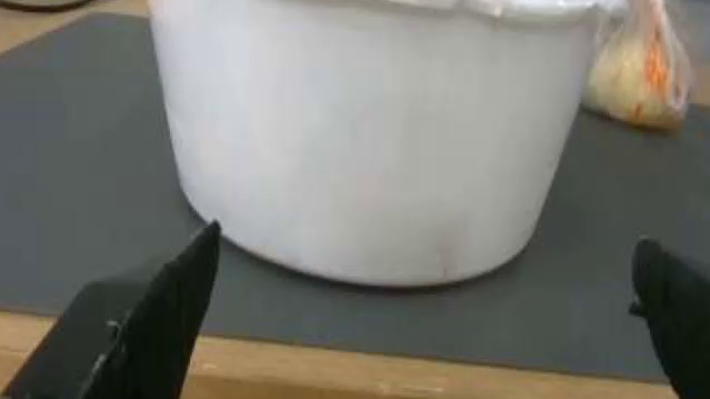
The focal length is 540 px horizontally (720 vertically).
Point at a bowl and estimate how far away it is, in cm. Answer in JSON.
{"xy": [361, 87], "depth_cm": 17.5}
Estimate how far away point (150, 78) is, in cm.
38.0
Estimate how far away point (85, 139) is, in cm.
28.8
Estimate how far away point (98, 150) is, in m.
0.282
